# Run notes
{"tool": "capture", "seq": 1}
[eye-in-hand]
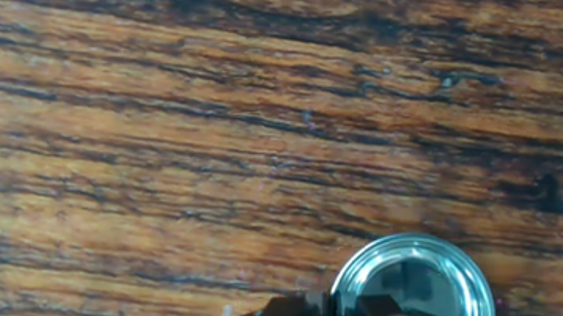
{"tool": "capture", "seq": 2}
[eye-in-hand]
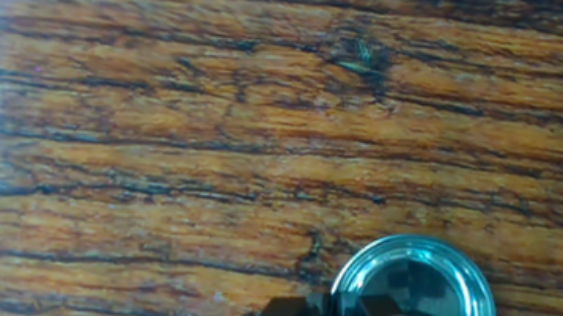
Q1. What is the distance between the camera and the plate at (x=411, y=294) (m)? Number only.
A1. 0.250

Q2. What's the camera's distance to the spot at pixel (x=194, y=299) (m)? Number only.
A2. 0.278

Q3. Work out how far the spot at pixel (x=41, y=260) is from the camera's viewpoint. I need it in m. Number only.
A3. 0.281

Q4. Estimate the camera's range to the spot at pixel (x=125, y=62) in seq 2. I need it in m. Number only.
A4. 0.274

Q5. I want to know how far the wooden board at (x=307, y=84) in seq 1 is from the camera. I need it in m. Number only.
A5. 0.272

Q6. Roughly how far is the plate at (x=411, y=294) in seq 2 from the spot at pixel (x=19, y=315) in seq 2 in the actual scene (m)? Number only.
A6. 0.148

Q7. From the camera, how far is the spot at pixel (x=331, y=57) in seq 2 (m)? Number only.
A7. 0.269

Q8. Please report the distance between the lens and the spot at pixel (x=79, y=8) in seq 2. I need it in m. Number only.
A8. 0.274

